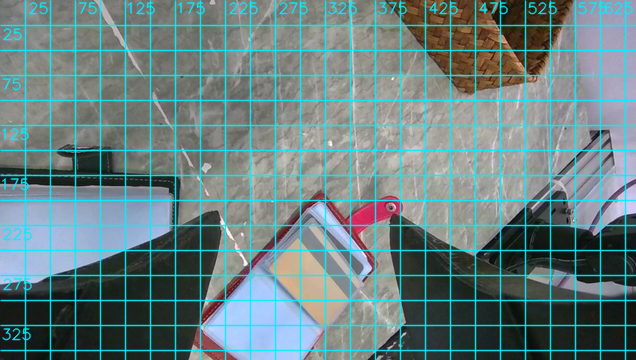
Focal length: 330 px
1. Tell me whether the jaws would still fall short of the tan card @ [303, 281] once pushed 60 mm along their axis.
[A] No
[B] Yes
[A]
